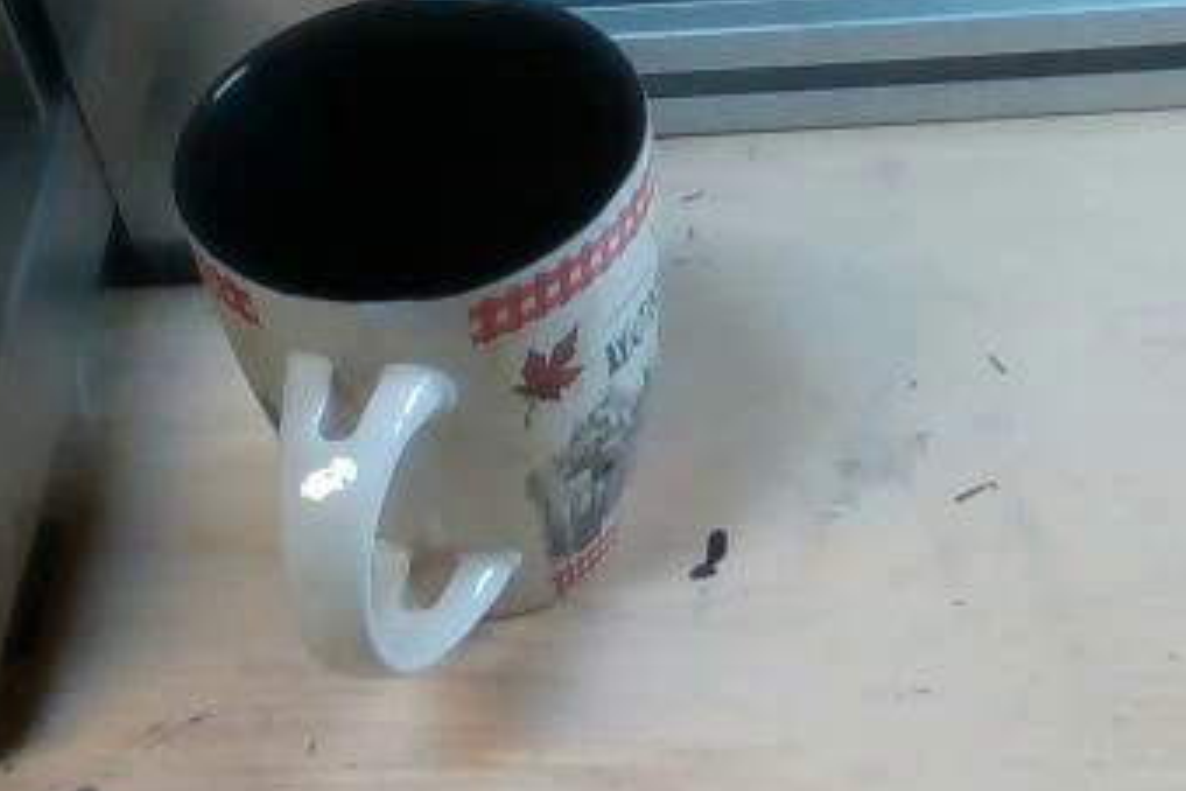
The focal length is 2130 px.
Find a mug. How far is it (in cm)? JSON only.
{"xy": [449, 295], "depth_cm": 34.2}
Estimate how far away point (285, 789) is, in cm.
40.7
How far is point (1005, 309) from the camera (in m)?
0.480
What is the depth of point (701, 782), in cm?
40.1
